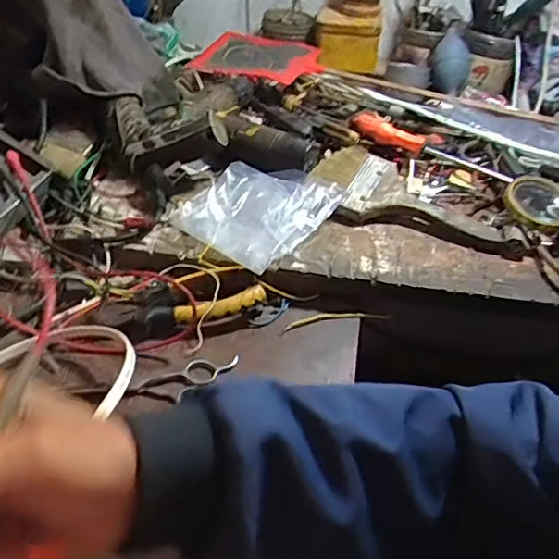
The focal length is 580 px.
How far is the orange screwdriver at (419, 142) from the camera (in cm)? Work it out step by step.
Edges: (350, 120), (512, 178)
True span parallel to the image plane ~ 21.1 cm
Span in the image = sqrt((512 - 350)**2 + (178 - 120)**2) = 172 px
Depth = focal length * true span / span in the image = 580 * 21.1 / 172 = 71.2 cm
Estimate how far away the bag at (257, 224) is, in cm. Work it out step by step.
Edges: (173, 223), (341, 194)
True span parallel to the image plane ~ 17.5 cm
Span in the image = sqrt((341 - 173)**2 + (223 - 194)**2) = 170 px
Depth = focal length * true span / span in the image = 580 * 17.5 / 170 = 59.7 cm
